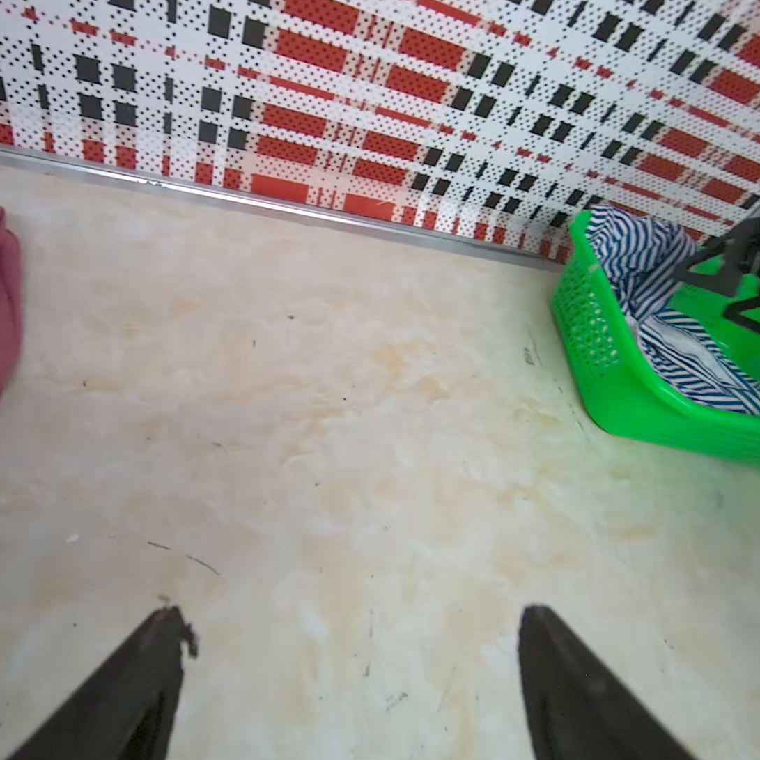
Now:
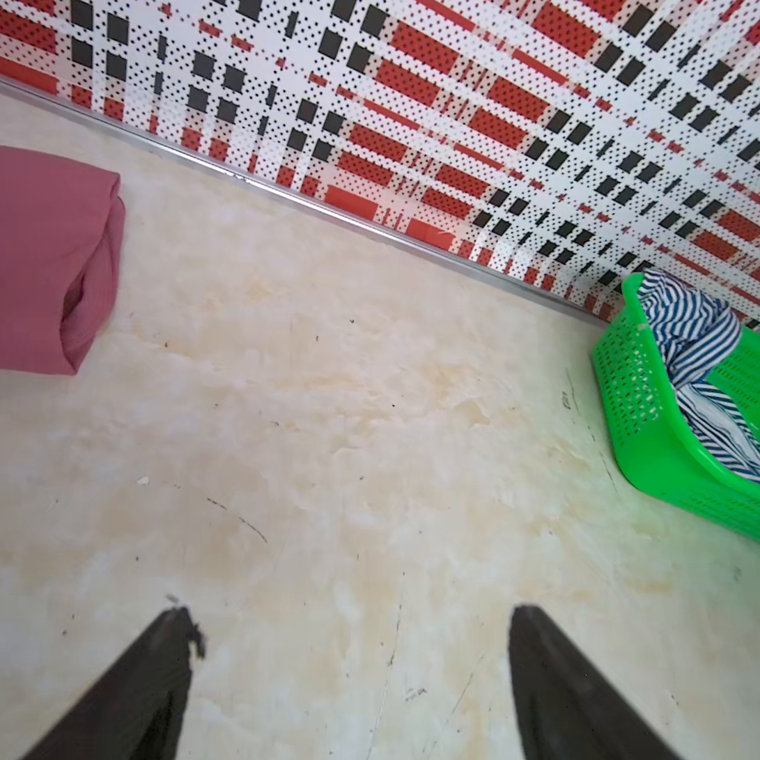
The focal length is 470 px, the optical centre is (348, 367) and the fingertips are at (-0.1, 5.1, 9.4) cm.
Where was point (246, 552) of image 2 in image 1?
[197, 591]
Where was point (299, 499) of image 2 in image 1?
[250, 520]
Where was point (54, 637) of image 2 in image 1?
out of view
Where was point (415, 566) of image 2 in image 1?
[384, 566]
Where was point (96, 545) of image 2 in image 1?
[26, 621]
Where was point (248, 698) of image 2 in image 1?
[214, 748]
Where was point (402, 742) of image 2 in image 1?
[387, 755]
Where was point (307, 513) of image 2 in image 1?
[261, 534]
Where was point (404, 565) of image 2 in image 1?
[371, 568]
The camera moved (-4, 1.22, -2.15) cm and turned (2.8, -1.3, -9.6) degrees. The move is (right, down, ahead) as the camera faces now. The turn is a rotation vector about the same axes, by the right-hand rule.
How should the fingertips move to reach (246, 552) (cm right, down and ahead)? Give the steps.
Match in image 1: (197, 591)
Lens distortion: small
With the camera's turn undone = (197, 591) rotated by (-2.8, 1.3, 9.6) degrees = (168, 590)
Parallax in x = 168 − 246 = -78 px
Pixels from centre = 168 − 348 = -180 px
Depth = (focal length × move right − pixels from centre × move ahead) / parallax = (470 × (-4) − (-180) × (-2.15)) / (-78) = (-1880 − 387) / (-78) = -2267 / (-78) = 29.1 cm
Right of the camera ≈ -6.4 cm
Down from the camera ≈ 10.7 cm
Offset = (right, down, depth) − fingertips = (-6.4, 10.7, 29.1) − (-0.1, 5.1, 9.4) = (-6.3, 5.6, 19.7) cm
Would closing now pinch that exact spot? no
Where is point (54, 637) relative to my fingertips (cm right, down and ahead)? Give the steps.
Match in image 1: out of view, so can't triangulate
Depth ≈ 23.7 cm
Right of the camera ≈ -14.9 cm
Down from the camera ≈ 12.8 cm
Offset = (right, down, depth) − fingertips = (-14.9, 12.8, 23.7) − (-0.1, 5.1, 9.4) = (-14.8, 7.7, 14.3) cm
Would closing now pinch that exact spot? no
